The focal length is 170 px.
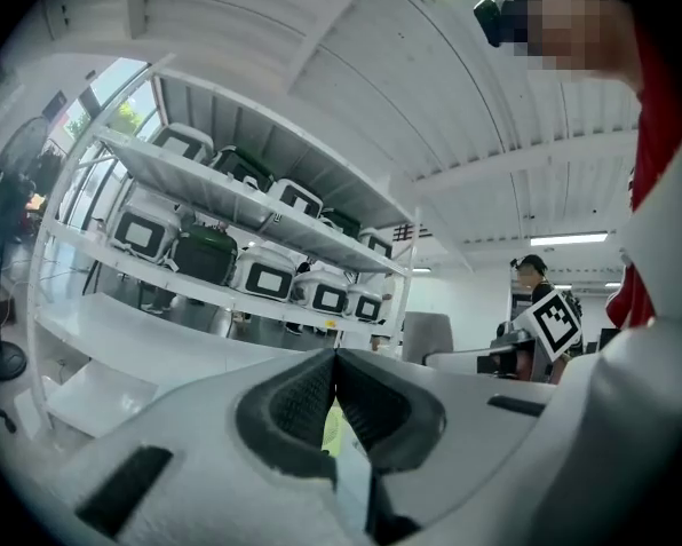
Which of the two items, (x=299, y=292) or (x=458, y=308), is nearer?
(x=299, y=292)

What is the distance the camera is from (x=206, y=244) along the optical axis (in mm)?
665

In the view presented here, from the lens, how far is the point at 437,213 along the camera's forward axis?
2661 mm

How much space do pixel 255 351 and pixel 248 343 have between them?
5.37 inches

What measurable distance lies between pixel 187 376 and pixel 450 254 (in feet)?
15.257

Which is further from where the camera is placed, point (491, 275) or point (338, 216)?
point (491, 275)

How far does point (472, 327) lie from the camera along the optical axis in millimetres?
3664

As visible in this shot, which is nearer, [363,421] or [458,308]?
[363,421]

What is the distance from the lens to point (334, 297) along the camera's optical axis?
3.501 ft

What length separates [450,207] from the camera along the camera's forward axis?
243.1 centimetres

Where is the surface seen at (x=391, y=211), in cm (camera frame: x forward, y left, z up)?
(121.8, -38.4, 46.0)

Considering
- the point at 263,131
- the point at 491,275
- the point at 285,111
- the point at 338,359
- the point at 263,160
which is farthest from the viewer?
the point at 491,275

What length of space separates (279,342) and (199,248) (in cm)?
243.6

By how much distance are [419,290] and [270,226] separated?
16.345ft

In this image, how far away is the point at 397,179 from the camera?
1987 mm

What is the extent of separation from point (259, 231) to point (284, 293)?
519 millimetres

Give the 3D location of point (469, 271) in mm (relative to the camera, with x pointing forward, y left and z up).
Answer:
(4053, -3453, -4)

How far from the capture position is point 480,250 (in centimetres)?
303.8

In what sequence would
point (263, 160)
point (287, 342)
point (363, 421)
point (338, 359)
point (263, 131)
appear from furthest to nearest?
point (287, 342) > point (263, 160) > point (263, 131) > point (338, 359) > point (363, 421)

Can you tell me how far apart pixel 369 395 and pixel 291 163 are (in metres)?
1.208

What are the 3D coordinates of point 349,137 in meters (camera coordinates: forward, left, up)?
(1.571, -0.107, 1.469)

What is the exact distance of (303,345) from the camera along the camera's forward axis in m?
2.985

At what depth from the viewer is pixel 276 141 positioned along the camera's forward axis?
77.7 centimetres
